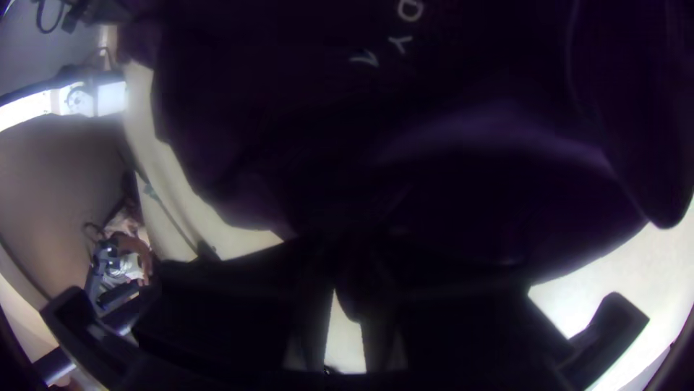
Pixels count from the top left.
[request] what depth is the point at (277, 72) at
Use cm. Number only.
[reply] 12
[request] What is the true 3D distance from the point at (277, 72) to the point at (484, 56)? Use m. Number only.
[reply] 0.10
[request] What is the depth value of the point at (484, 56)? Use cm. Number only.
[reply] 8
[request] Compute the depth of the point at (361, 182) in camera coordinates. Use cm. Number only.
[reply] 12
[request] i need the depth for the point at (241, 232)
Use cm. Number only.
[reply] 19
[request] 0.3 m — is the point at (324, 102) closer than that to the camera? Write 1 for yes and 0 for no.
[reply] 1
